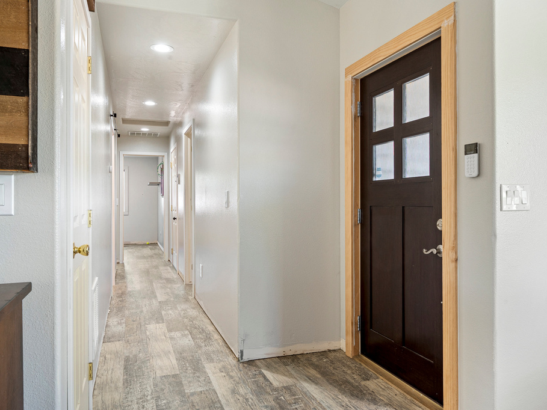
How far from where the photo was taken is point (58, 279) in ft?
4.08

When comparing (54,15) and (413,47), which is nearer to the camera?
(54,15)

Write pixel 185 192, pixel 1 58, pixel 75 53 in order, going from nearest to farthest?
pixel 1 58 → pixel 75 53 → pixel 185 192

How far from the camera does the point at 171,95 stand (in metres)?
4.56

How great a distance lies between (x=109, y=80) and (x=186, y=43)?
4.53ft

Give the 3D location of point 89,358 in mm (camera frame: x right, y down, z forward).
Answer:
(-925, 772, 1995)

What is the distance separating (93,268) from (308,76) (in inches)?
75.9

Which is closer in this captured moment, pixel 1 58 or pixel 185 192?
pixel 1 58

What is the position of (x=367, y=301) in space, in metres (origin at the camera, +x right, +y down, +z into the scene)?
(0.63, 0.65, 2.65)

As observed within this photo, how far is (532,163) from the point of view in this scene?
1702mm

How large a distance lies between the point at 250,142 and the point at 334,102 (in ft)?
2.33

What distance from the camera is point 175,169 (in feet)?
21.0

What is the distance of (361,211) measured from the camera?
8.93 ft

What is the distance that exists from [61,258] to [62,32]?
0.73m

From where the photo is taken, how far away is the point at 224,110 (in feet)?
10.1

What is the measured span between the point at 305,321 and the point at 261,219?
0.81 metres

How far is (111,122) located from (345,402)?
4.01 metres

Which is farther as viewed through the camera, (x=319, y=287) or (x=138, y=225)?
(x=138, y=225)

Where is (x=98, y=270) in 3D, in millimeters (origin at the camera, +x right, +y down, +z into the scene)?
(-1222, 457, 2782)

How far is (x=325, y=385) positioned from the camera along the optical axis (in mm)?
2328

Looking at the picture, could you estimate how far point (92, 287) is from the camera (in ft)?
7.35

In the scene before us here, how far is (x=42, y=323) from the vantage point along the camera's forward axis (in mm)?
1228

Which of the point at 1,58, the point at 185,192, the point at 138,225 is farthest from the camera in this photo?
the point at 138,225
